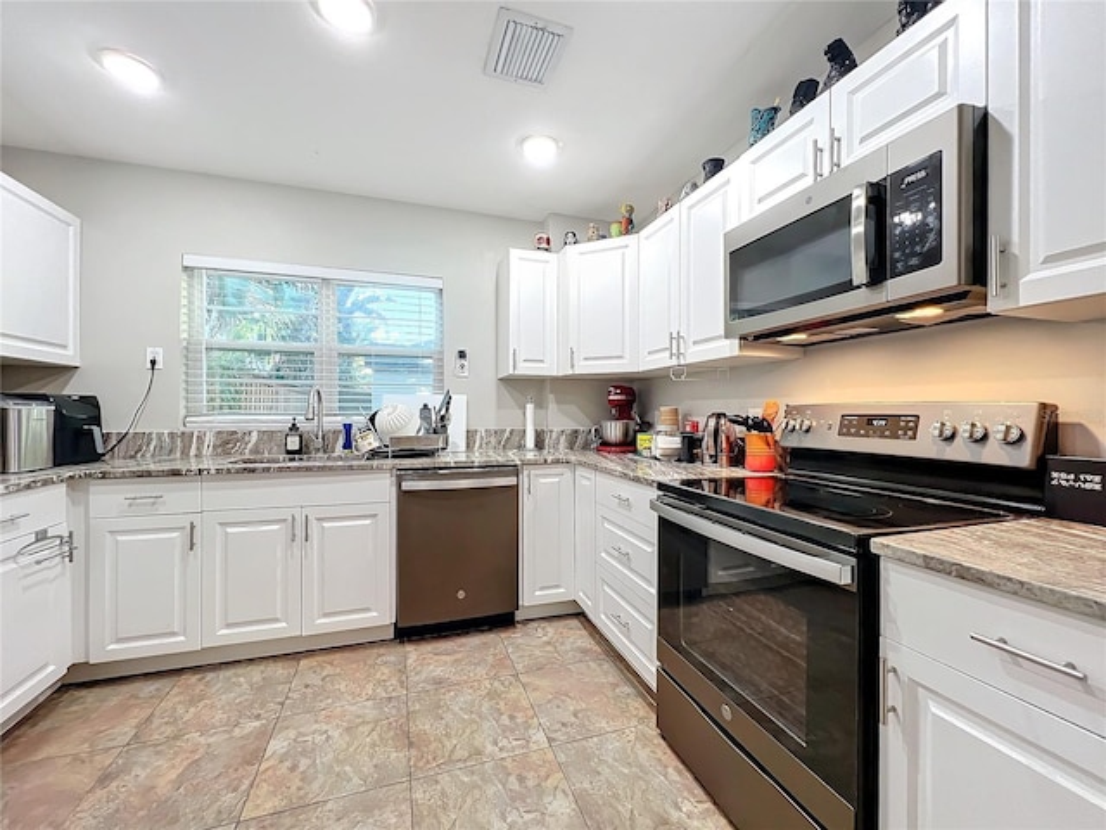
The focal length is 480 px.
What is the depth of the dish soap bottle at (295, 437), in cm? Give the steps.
Endpoints: (294, 419), (294, 456)
Real size ≈ 20.1 cm
Apparent size = 456 − 419 = 37 px
Depth = focal length × real size / apparent size = 480 × 20.1 / 37 = 260.8 cm
